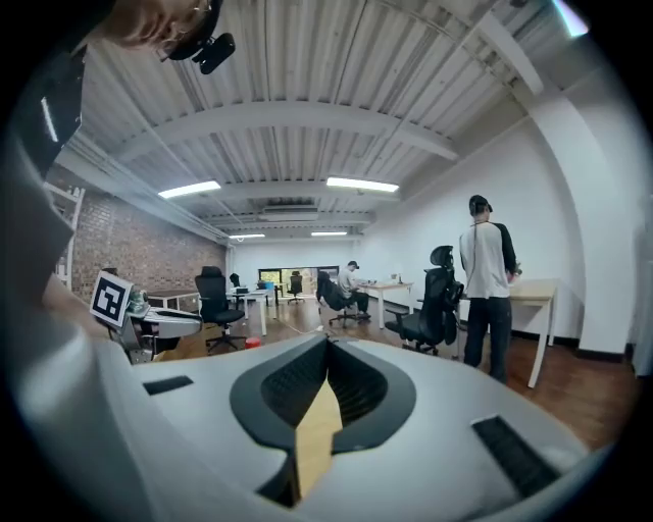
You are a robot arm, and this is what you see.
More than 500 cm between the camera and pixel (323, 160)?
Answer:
no
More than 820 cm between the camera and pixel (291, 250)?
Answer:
no
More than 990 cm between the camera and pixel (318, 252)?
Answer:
no
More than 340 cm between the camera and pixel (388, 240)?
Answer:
yes
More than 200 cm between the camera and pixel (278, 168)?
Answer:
yes
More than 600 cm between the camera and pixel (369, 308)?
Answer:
no
